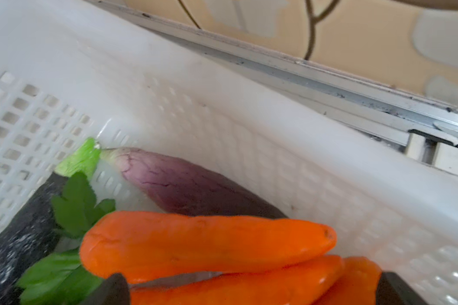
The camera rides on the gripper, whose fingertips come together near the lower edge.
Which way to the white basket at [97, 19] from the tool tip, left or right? left
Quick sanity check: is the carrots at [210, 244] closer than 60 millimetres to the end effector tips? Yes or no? Yes
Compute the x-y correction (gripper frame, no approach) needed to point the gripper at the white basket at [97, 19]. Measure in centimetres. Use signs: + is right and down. -7.2, -6.7
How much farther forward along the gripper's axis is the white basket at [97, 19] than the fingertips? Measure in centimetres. 8.4
